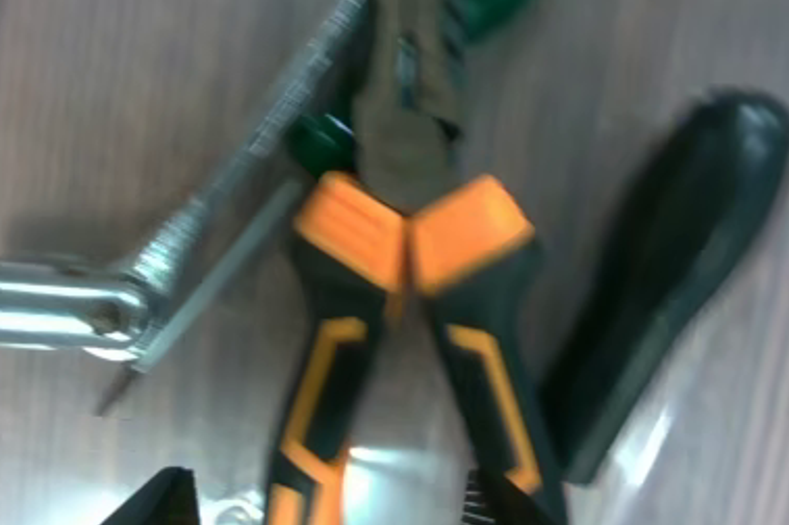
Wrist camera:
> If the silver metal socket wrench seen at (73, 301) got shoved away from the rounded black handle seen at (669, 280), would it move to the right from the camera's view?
No.
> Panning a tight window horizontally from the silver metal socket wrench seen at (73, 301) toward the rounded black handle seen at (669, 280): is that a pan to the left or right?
Right.
